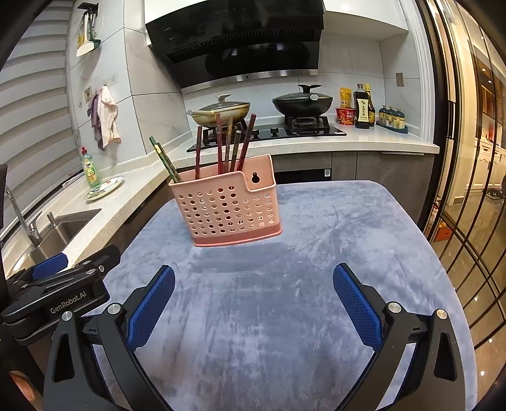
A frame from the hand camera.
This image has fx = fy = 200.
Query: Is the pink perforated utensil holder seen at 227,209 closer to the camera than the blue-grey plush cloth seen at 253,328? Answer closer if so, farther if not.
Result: farther
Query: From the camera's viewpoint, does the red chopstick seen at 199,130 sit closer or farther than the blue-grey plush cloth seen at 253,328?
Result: farther
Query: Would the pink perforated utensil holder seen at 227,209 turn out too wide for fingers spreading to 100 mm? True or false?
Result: true
